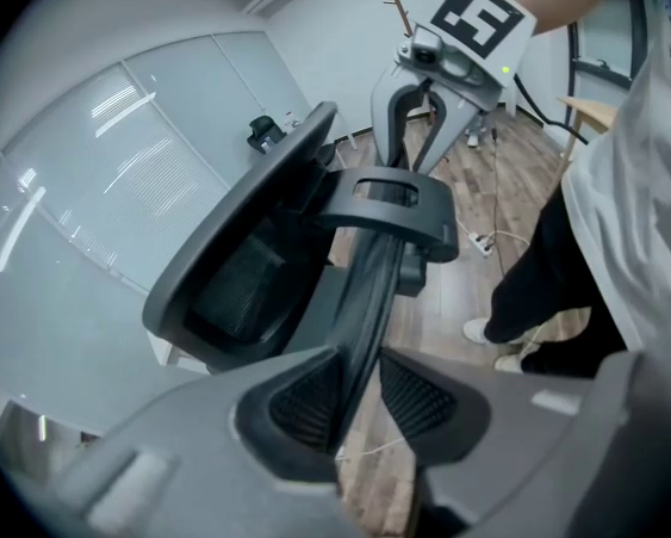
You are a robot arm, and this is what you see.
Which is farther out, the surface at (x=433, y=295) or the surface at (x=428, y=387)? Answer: surface at (x=433, y=295)
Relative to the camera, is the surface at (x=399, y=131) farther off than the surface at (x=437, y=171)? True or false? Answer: false
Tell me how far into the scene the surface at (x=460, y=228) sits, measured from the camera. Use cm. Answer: 111.4
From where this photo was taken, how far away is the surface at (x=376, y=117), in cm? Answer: 14.8
